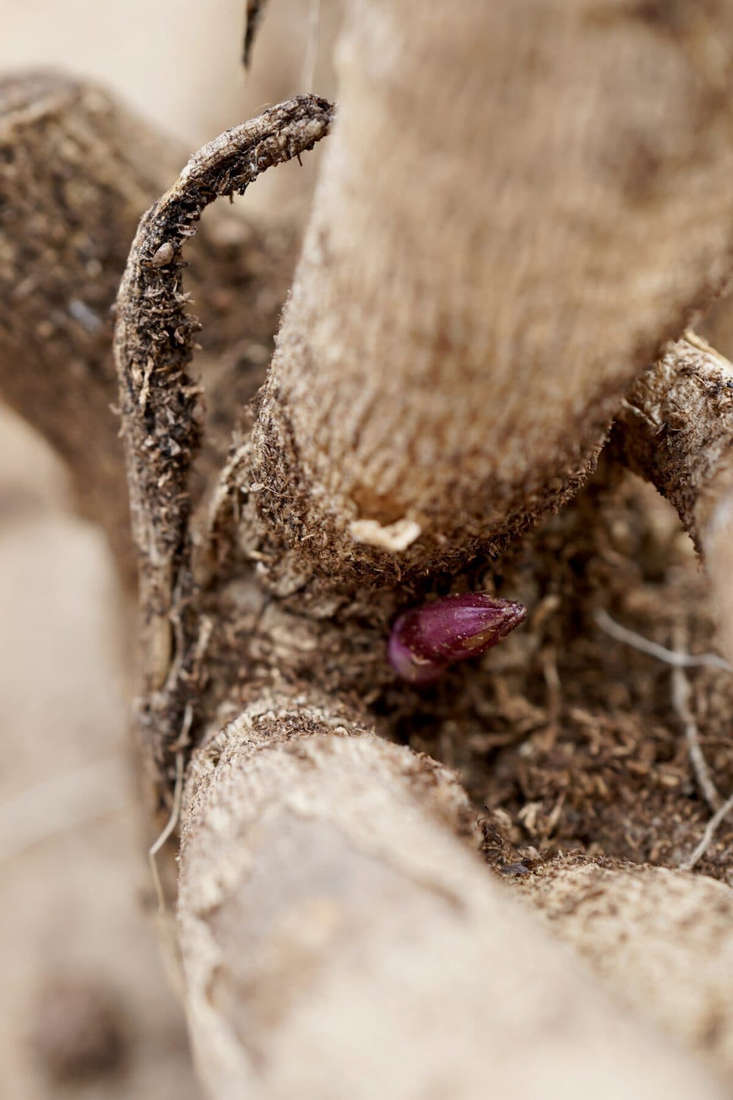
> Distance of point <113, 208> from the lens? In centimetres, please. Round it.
11 centimeters
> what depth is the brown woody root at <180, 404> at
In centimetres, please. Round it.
9 centimeters
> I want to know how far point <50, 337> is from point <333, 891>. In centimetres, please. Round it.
7 centimeters
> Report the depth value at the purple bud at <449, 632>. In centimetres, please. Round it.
9 centimeters
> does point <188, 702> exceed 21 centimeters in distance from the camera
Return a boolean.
false
